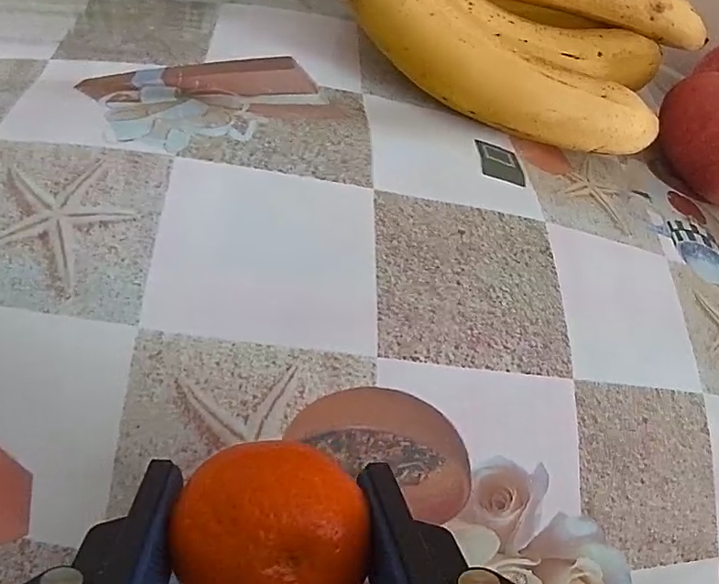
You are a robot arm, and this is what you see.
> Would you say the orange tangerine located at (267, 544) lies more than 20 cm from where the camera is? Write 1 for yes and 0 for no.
0
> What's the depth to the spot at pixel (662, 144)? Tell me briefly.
About 26.4 cm.
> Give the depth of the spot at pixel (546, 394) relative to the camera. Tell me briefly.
About 16.4 cm.
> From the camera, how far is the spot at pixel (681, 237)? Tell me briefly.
Roughly 22.9 cm.
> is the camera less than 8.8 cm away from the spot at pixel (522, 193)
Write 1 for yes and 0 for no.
0
